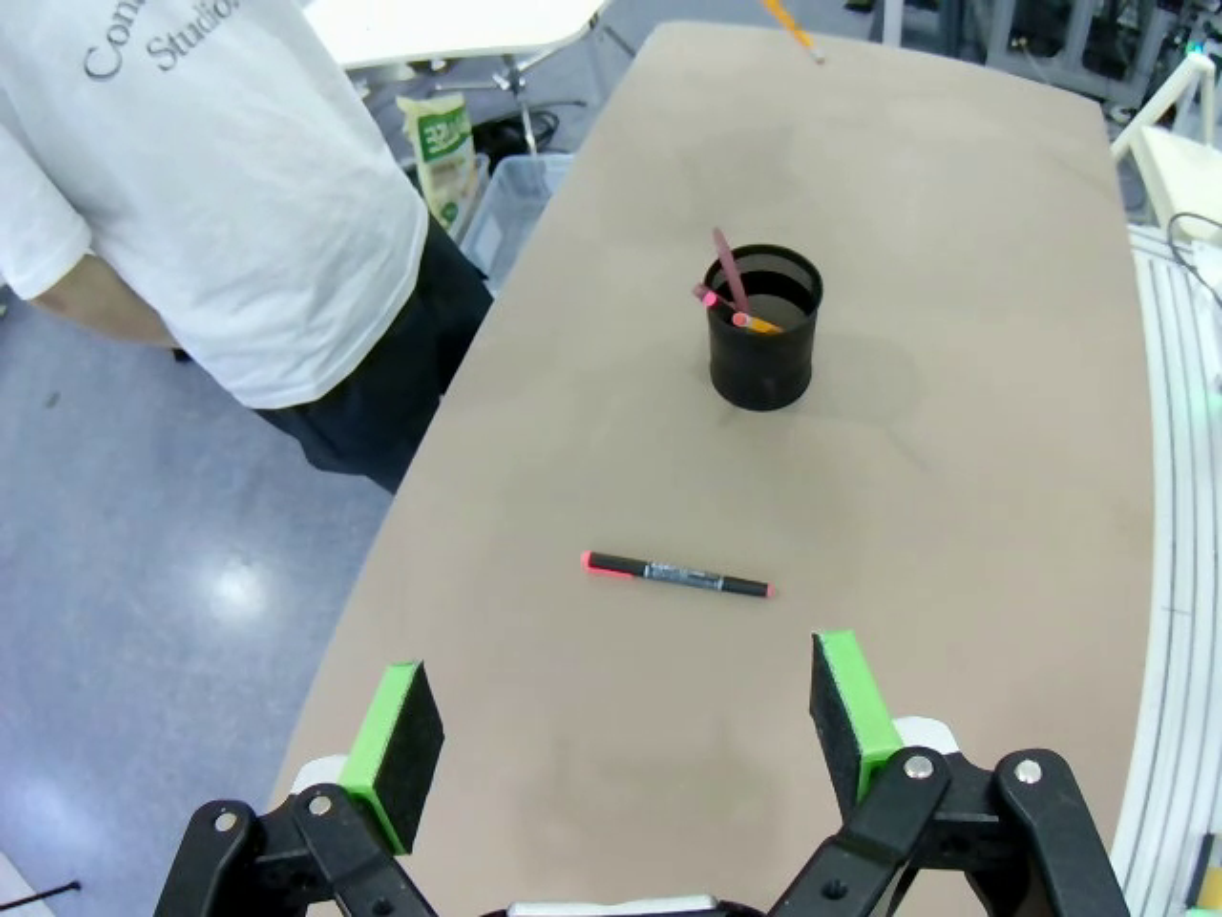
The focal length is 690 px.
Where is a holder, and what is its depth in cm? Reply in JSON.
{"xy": [764, 352], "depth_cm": 46.4}
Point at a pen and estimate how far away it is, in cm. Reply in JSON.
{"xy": [673, 575], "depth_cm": 47.8}
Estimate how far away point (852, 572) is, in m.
0.464
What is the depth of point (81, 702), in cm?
158.0
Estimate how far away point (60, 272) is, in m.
0.450
